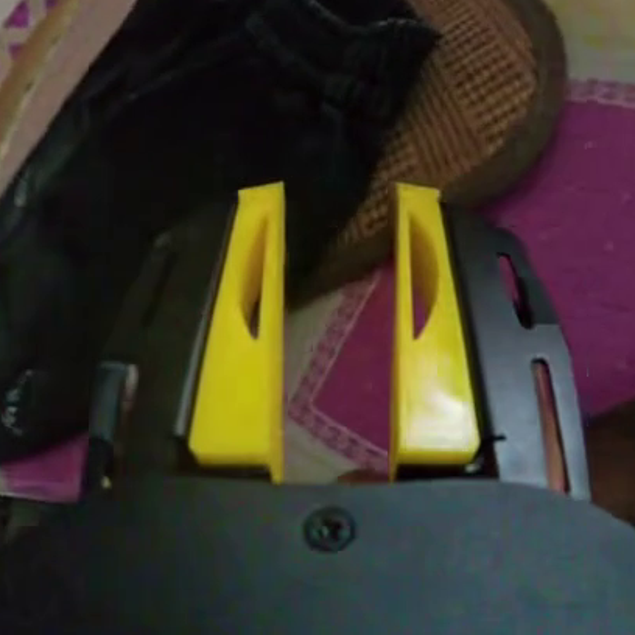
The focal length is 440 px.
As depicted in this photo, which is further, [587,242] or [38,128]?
[38,128]

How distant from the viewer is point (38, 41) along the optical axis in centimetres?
147.9

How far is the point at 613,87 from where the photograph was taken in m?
0.183

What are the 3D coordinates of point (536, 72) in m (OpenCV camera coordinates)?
(0.127, -0.134, 0.205)

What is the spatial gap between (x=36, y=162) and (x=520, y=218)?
0.750 m

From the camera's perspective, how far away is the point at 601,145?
0.186 meters

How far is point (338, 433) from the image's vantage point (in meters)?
0.243

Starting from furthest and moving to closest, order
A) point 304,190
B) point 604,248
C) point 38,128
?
point 38,128 → point 304,190 → point 604,248

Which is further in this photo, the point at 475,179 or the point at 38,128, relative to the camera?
the point at 38,128

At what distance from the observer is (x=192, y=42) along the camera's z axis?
0.370 m

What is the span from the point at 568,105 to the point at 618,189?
6.0 centimetres

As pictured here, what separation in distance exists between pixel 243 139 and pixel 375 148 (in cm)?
10.3

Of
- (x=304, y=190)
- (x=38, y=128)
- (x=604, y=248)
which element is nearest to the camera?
(x=604, y=248)

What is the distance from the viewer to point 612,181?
0.181 m

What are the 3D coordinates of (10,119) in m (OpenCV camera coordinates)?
(-1.000, -0.555, 1.112)

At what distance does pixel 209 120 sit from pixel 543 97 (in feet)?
0.822

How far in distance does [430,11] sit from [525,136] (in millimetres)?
141

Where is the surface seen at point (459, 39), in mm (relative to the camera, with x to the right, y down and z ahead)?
(96, -179, 241)

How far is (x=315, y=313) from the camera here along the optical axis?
269 millimetres

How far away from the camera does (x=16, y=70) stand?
5.075 feet

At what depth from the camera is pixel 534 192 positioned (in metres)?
0.206

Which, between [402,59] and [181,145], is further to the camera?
[181,145]
